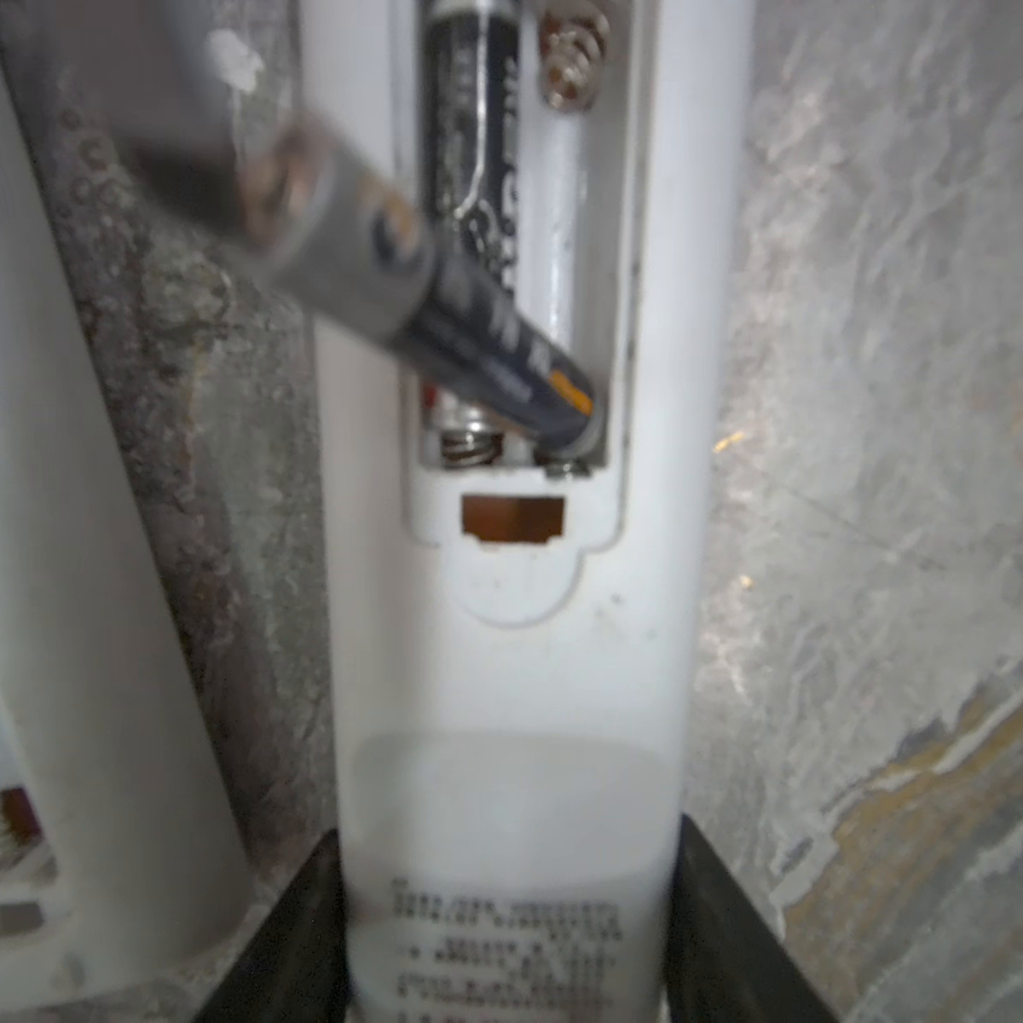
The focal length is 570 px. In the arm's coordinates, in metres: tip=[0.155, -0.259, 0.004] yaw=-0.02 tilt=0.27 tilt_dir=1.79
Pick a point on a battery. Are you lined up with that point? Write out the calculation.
Battery: at (465, 37)
Where the gripper would land: (498, 860)
Gap right in the image ≈ -0.001 m
Gap up in the image ≈ 0.104 m
Image right, in the arm's axes = (cos(yaw), sin(yaw)) = (cos(-0.02), sin(-0.02)) = (1.000, -0.020)
Image up, in the arm's axes = (-sin(yaw), cos(yaw)) = (0.020, 1.000)
Move = gap right × image right + gap up × image up = -0.001 × (1.000, -0.020) + 0.104 × (0.020, 1.000) = (0.001, 0.104) m
Goal = tip + move = (0.155, -0.259) + (0.001, 0.104) = (0.156, -0.155) m
Length of the move = √(0.001² + 0.104²) = 0.104 m
Lined up (within 0.02 m)? 0.104 ≥ 0.02, so no
